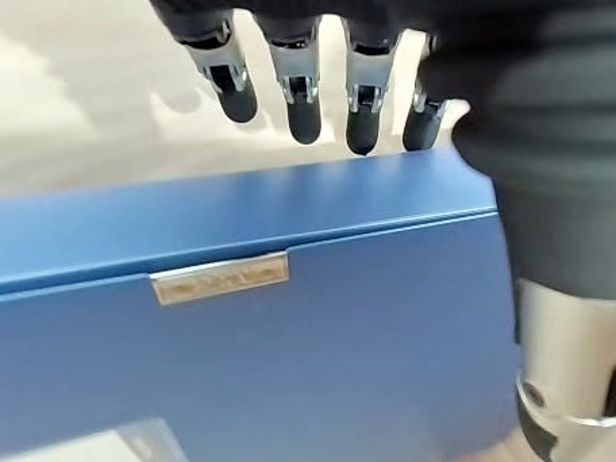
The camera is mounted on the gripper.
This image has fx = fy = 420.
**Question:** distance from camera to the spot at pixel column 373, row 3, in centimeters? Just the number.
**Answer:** 7.8

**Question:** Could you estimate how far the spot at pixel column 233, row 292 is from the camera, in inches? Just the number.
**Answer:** 4.4

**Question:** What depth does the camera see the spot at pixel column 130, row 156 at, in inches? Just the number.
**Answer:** 8.0

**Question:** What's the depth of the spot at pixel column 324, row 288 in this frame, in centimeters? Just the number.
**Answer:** 11.8

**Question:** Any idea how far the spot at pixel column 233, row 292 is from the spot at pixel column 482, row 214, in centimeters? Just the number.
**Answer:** 7.3

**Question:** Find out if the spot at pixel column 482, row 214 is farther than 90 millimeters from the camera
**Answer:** Yes.

